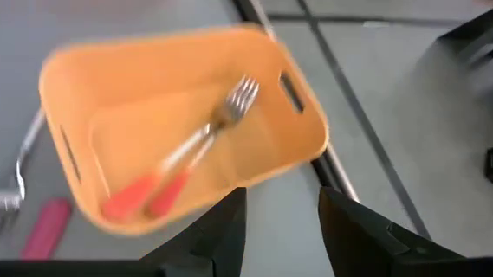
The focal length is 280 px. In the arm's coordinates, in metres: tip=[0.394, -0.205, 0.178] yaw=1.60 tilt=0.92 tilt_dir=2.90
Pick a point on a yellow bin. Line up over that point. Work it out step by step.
Yellow bin: at (187, 122)
Where the gripper would land: (210, 262)
Error right in the image ≈ -0.040 m
Error up in the image ≈ 0.135 m
Image right, in the arm's axes = (cos(yaw), sin(yaw)) = (cos(1.60), sin(1.60)) = (-0.029, 1.000)
Image up, in the arm's axes = (-sin(yaw), cos(yaw)) = (-1.000, -0.029)
Move = error right × image right + error up × image up = -0.040 × (-0.029, 1.000) + 0.135 × (-1.000, -0.029) = (-0.134, -0.044) m
New position = tip + move = (0.394, -0.205) + (-0.134, -0.044) = (0.260, -0.249) m
Distance to move = √((-0.134)² + (-0.044)²) = 0.141 m
Lined up before moving (within 0.02 m)? 0.141 ≥ 0.02, so no
